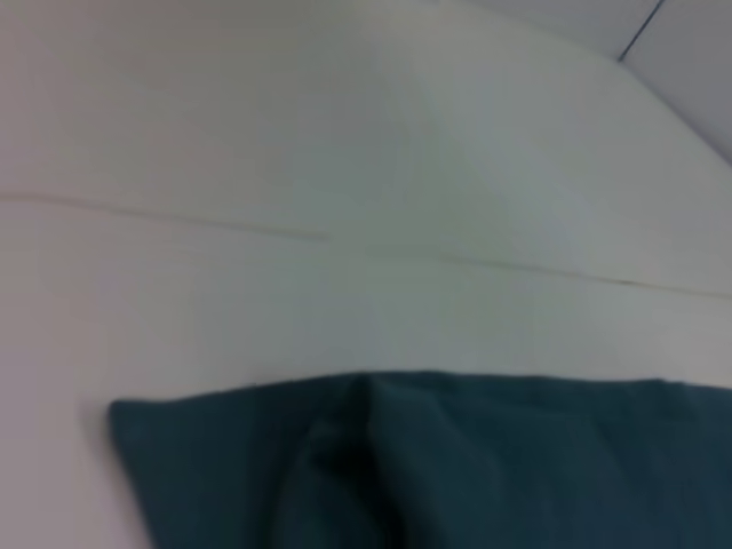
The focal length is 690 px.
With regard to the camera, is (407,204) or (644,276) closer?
(407,204)

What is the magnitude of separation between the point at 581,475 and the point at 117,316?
0.24 m

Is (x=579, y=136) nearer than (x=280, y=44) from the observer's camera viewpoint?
No

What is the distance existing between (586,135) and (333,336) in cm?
56.0

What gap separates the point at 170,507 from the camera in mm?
251

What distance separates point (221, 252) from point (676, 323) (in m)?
0.37

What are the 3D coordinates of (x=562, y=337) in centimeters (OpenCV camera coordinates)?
(13.2, 3.8, 45.4)

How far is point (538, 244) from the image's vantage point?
1.772ft

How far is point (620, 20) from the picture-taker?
3.725 ft

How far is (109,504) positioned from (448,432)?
0.15 m

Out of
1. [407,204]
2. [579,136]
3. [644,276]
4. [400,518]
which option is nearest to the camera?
[400,518]

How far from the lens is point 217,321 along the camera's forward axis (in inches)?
12.96

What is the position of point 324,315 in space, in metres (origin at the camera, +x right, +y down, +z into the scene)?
(-0.018, 0.019, 0.366)

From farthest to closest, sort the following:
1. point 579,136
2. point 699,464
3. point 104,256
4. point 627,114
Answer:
point 627,114
point 579,136
point 699,464
point 104,256

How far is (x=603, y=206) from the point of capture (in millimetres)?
661

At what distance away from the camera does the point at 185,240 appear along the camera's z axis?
14.27 inches

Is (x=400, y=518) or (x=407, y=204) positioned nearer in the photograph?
(x=400, y=518)

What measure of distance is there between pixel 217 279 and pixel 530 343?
7.84 inches

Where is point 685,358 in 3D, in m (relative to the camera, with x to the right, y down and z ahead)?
(0.237, 0.057, 0.509)

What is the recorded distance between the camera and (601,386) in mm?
429

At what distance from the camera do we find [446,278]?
17.53 inches

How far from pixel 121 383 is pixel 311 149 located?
258mm

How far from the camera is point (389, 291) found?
40.8 cm
